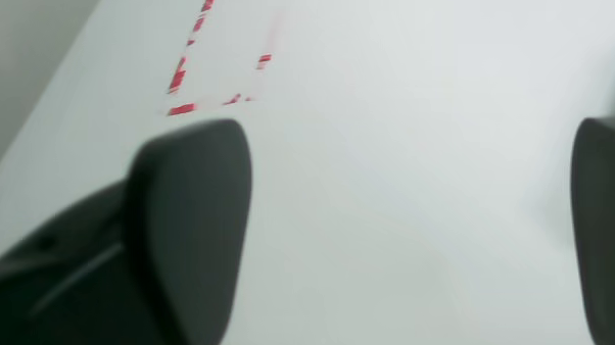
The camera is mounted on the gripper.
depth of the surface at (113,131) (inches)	17.6
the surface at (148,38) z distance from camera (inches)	20.2
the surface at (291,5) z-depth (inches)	17.5
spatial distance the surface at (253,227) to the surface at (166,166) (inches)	9.4
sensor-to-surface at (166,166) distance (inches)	3.4
